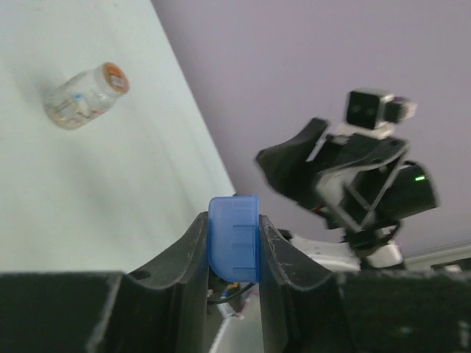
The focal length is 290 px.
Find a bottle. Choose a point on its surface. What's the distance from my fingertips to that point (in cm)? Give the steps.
Where the fingertips would meet: pixel (234, 213), depth ~ 14.9 cm
Bottle: pixel (89, 95), depth ~ 32.1 cm
Forward = object depth - fingertip depth = 32.1 - 14.9 = 17.2 cm
Right of the fingertips ~ -16.5 cm
Down from the fingertips ~ -11.2 cm
Total distance = sqrt(forward**2 + right**2 + down**2) = sqrt(17.2**2 + (-16.5)**2 + (-11.2)**2) = 26.3 cm
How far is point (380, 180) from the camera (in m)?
0.27
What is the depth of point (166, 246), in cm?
44.9
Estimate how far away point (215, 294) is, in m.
0.50
